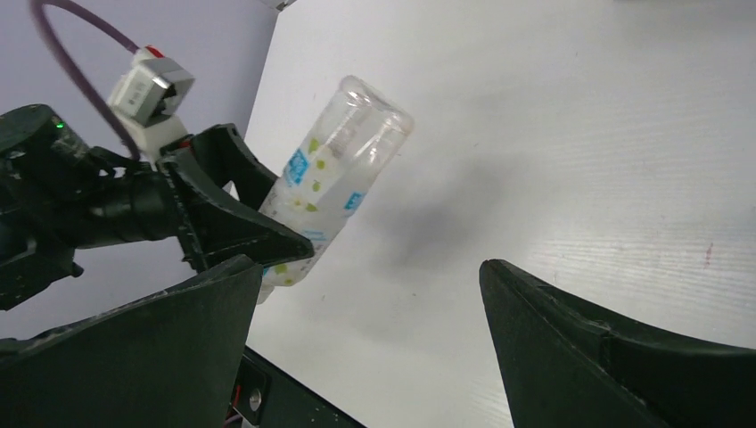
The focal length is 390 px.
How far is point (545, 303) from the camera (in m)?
0.095
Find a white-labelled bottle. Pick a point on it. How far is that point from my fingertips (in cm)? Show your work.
Where the fingertips would meet: pixel (368, 259), depth ≈ 14.9 cm
White-labelled bottle: pixel (363, 127), depth ≈ 27.0 cm
Forward = object depth - fingertip depth = 27.0 - 14.9 = 12.1 cm
Right of the fingertips ≈ -0.6 cm
Down from the fingertips ≈ -7.8 cm
Total distance = √(forward² + right² + down²) = √(12.1² + (-0.6)² + (-7.8)²) = 14.4 cm
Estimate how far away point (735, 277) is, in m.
0.225
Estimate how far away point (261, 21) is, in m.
0.911
